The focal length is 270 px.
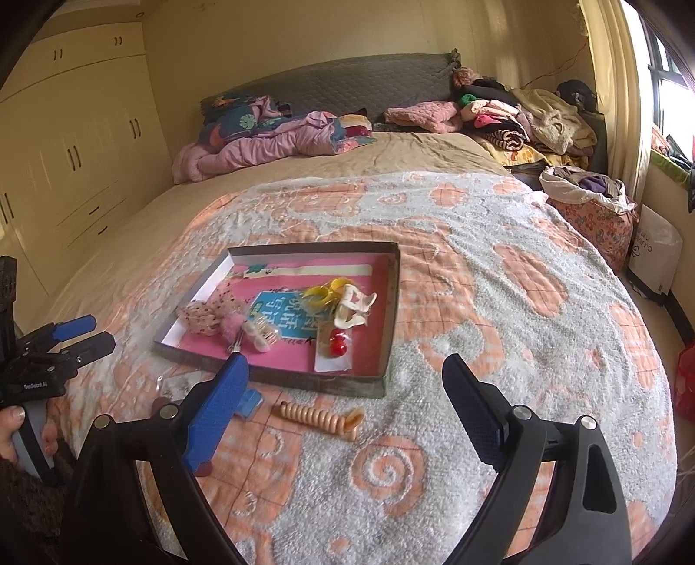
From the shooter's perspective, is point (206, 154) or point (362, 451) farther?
point (206, 154)

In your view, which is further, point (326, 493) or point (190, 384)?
point (190, 384)

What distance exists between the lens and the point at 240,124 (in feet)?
3.96

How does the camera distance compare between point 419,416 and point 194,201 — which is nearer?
point 419,416

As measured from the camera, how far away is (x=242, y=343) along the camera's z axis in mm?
310

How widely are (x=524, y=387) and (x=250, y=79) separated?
2628 mm

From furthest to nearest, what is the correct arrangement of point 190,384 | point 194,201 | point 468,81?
point 468,81
point 194,201
point 190,384

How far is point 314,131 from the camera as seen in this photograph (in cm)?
112.9

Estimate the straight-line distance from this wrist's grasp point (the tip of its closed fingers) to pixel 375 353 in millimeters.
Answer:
158

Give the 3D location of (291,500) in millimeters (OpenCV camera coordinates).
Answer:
(-46, 184, 170)

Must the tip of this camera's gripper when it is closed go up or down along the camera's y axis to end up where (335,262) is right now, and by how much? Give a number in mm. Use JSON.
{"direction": "up", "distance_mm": 72}

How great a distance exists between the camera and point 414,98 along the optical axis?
151.1 cm

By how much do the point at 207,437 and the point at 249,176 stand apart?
48.59 inches

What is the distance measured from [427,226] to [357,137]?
40.44 inches

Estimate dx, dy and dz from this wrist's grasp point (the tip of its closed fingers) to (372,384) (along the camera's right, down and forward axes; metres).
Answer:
(0.022, 0.050, 0.093)

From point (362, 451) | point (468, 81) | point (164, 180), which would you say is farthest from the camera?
point (164, 180)

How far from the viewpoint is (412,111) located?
1314 mm

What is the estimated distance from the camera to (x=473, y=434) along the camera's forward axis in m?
0.07

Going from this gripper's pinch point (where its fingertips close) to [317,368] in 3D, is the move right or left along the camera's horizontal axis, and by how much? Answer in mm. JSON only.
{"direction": "left", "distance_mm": 30}

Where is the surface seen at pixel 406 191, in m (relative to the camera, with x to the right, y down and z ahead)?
(0.153, -0.235, 0.629)

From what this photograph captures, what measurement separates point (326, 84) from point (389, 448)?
84.40 inches

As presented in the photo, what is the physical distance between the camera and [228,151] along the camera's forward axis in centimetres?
124.4

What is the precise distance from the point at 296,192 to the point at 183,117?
2442 millimetres

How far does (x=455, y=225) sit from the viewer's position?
467 millimetres

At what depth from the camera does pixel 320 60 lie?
158.4 centimetres

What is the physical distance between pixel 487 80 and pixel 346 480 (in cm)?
210.7

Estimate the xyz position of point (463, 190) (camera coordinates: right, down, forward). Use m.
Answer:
(0.297, -0.238, 0.595)
